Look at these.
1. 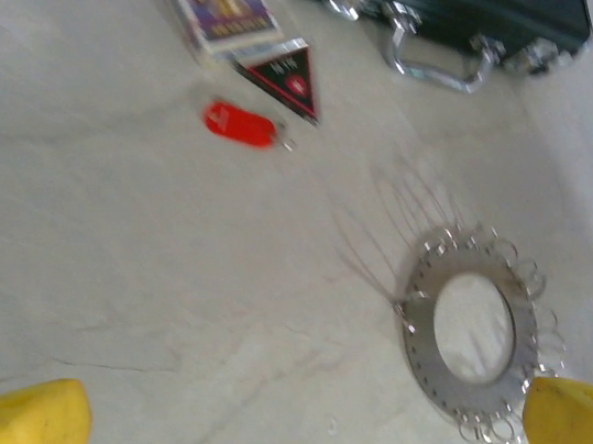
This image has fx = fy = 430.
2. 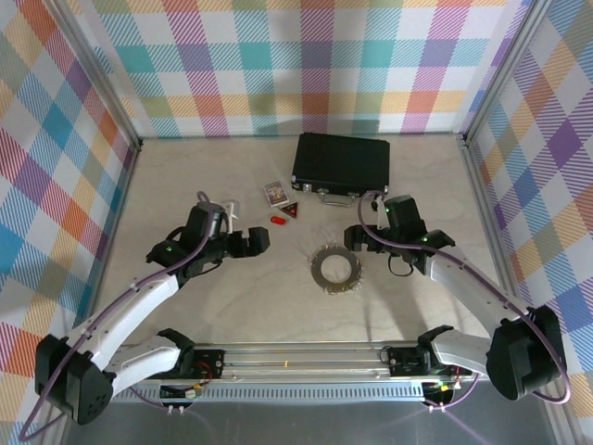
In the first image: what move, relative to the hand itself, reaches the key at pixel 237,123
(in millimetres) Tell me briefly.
Looks like 42 mm left, 16 mm up and 218 mm forward.
